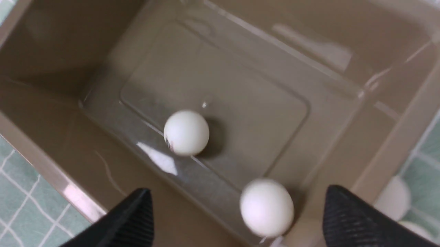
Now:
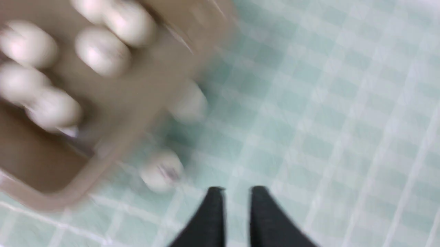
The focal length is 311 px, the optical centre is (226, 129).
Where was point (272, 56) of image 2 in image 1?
out of view
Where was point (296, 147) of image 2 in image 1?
out of view
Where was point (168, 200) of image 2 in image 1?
out of view
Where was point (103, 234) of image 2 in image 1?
out of view
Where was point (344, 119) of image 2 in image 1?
out of view
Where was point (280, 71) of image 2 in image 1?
out of view
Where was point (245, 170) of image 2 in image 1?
out of view
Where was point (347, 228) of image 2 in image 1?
out of view
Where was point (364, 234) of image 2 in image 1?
out of view
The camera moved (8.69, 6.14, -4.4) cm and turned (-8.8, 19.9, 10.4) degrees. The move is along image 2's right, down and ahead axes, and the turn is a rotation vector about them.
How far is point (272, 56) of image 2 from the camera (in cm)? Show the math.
Same point in image 1: out of view, so can't triangulate
Estimated depth ≈ 34.9 cm
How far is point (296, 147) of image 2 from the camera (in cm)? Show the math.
Same point in image 1: out of view, so can't triangulate
Estimated depth ≈ 34.4 cm
